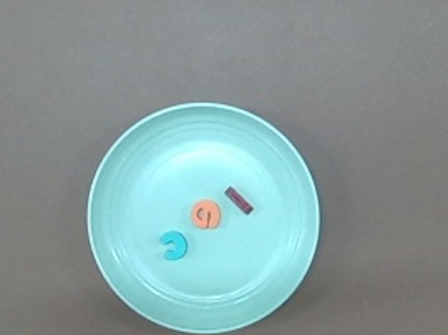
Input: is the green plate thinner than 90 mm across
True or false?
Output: False.
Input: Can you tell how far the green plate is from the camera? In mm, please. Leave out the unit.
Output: 558
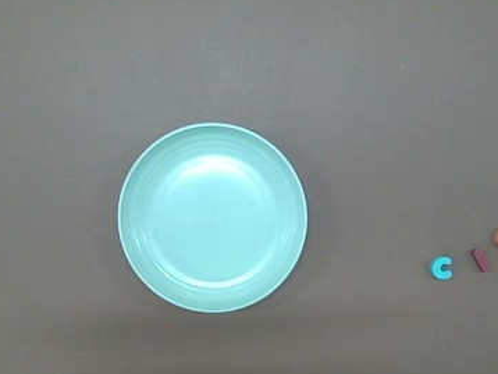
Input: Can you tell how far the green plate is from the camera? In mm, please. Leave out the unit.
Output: 582
